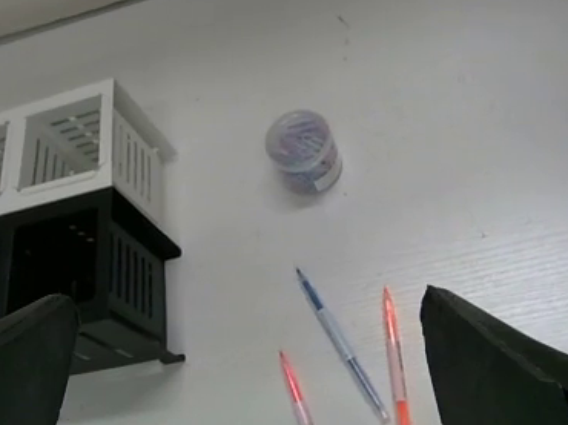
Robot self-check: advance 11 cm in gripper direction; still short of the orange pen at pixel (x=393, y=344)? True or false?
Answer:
True
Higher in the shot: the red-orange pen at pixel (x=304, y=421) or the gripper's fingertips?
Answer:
The gripper's fingertips
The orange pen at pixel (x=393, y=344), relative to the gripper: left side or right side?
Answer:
right
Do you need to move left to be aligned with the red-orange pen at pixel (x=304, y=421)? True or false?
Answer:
False
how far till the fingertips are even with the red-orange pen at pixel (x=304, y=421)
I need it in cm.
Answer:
10.4
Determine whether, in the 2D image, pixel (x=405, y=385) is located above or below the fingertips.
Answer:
Below
